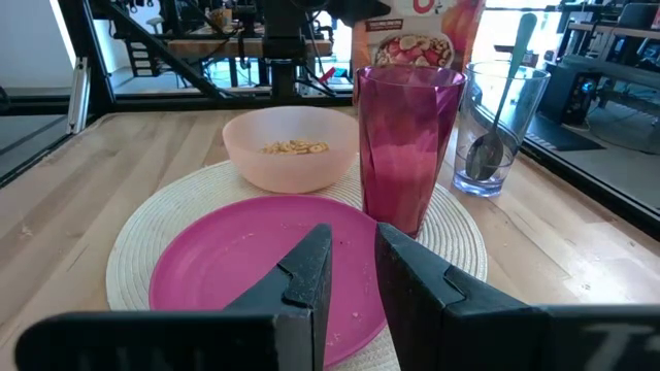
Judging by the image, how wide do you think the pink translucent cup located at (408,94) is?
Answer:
7.5 cm.
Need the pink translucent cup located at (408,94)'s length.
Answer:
14.9 cm.
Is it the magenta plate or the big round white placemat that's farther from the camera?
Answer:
The big round white placemat.
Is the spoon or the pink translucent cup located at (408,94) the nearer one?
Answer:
The pink translucent cup.
